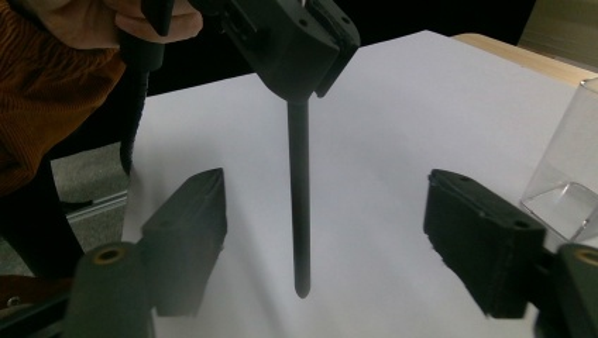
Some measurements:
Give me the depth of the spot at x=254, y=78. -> 47 cm.
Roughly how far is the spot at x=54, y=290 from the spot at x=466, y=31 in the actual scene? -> They're about 124 cm apart.
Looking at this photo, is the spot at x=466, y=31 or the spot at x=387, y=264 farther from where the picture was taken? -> That's the spot at x=466, y=31.
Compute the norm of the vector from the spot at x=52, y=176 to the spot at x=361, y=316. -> My estimate is 41 cm.
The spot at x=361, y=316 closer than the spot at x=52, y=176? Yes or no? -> yes
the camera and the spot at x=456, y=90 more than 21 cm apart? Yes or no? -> yes
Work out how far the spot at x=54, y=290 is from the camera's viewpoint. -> Approximately 38 cm.
